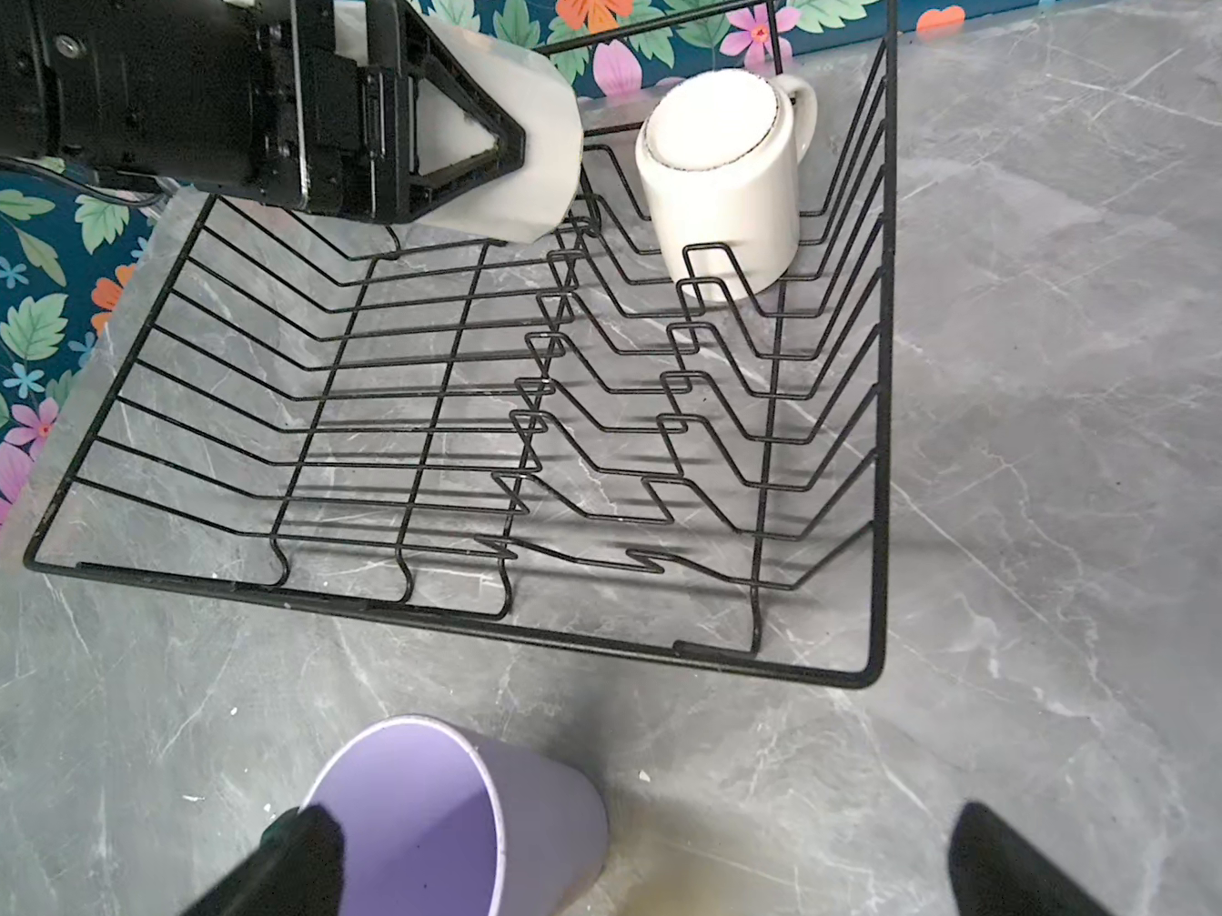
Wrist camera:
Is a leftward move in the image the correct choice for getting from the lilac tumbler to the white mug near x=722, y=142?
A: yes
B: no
B

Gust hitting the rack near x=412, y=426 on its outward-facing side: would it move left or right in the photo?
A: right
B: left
A

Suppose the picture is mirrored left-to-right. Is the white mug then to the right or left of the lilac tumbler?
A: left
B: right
A

